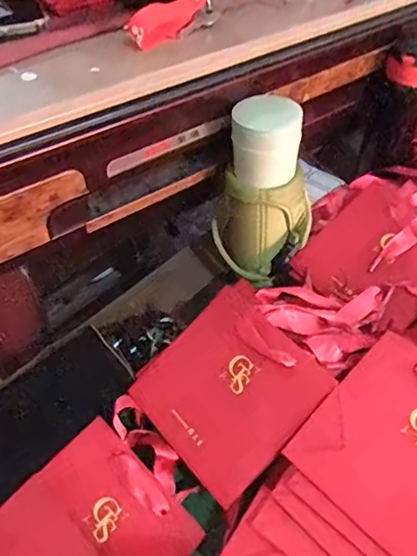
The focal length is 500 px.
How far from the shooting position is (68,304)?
1.05 metres

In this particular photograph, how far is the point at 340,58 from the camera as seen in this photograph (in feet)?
1.82

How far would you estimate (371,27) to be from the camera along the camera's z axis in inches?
21.81

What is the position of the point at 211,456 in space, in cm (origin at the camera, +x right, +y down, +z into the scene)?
(0.3, 15.3, 43.0)

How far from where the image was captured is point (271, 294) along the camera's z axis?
49.8 cm

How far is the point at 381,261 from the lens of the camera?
52.7 centimetres

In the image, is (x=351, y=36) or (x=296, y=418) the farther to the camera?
(x=351, y=36)

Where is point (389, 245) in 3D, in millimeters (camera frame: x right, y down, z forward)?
(193, -35, 529)

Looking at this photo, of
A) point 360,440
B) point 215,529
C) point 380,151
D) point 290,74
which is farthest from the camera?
point 380,151

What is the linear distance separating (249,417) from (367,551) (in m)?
0.13

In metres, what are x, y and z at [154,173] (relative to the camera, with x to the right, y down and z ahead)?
(-0.053, -0.104, 0.496)

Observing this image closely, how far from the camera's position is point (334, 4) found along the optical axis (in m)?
0.55

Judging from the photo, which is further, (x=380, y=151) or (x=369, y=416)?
(x=380, y=151)

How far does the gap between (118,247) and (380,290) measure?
629 mm

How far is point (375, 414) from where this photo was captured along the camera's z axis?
0.39 metres

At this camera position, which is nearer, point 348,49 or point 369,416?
point 369,416

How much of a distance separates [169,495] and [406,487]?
193 mm

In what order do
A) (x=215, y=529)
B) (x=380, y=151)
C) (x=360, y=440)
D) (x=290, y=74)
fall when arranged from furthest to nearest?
(x=380, y=151) > (x=290, y=74) > (x=215, y=529) > (x=360, y=440)

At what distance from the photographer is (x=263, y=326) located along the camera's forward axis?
1.474ft

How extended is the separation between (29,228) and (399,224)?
0.37 metres

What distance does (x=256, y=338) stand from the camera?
0.45 meters

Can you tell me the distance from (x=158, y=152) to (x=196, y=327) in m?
0.17

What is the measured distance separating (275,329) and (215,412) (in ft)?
0.29
